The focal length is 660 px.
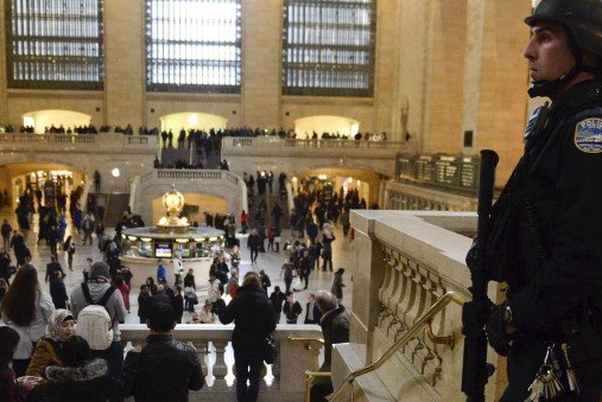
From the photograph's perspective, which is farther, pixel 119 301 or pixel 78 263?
pixel 78 263

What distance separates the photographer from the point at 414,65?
32.7 meters

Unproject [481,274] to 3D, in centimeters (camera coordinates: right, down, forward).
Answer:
(52, 21, 192)

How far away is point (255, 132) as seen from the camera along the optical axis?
111ft

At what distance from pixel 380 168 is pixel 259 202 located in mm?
7034

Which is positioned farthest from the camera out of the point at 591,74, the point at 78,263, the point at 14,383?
the point at 78,263

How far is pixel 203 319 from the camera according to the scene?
32.7ft

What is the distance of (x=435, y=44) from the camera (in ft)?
98.3

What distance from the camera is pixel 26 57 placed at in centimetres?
3673

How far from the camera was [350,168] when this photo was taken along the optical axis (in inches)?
1267

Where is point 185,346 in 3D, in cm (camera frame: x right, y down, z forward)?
(-66, 84, 375)

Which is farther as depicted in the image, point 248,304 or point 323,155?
point 323,155

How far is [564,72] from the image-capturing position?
1852mm

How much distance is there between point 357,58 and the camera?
127 feet

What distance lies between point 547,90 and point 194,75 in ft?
123

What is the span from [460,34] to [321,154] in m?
8.13

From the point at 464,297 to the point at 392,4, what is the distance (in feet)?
121

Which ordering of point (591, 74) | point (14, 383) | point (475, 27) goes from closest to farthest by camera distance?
point (591, 74), point (14, 383), point (475, 27)

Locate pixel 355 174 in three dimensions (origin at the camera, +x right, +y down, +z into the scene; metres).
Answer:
(2.84, -1.35, 34.66)

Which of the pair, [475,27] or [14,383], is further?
[475,27]

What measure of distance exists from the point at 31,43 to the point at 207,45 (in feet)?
31.8

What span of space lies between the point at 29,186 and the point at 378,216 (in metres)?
33.6

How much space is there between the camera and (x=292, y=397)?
231 inches
